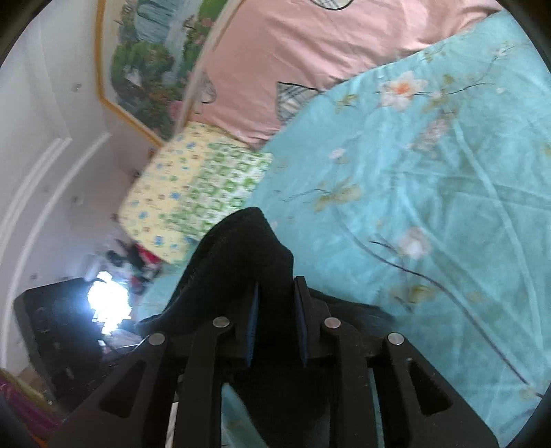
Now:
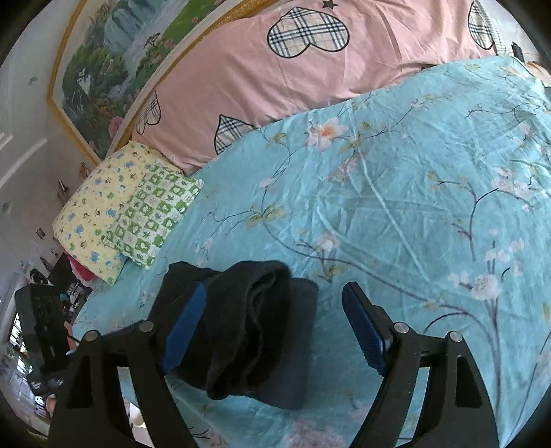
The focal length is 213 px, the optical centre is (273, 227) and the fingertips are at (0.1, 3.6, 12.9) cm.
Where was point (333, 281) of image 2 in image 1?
[414, 312]
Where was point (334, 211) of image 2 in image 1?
[424, 195]
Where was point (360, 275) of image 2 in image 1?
[454, 313]
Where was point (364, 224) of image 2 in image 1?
[466, 221]
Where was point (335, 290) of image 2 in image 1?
[415, 327]
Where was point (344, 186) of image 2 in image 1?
[436, 158]
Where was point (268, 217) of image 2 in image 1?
[339, 199]
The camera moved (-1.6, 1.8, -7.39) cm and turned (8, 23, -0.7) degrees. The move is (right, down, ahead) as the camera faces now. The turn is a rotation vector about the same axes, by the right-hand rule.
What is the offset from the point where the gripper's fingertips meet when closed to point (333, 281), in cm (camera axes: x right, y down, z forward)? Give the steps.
Match in image 1: (414, 312)
Lens distortion: too large to triangulate
Depth ≈ 19.5 cm
Right of the camera ≈ 5.8 cm
Down from the camera ≈ 5.2 cm
From the fingertips = (right, down, depth) - fingertips = (5.8, 5.2, 19.5) - (0.1, 3.6, 12.9) = (5.7, 1.6, 6.6) cm
If I closed now, would that point be between the fingertips? no
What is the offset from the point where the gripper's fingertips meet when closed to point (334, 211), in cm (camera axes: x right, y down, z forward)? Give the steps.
Match in image 1: (424, 195)
Lens distortion: too large to triangulate
Depth ≈ 26.2 cm
Right of the camera ≈ 7.8 cm
Down from the camera ≈ -2.1 cm
From the fingertips = (right, down, depth) - fingertips = (7.8, -2.1, 26.2) - (0.1, 3.6, 12.9) = (7.7, -5.7, 13.3) cm
If I closed now, would that point be between the fingertips? no
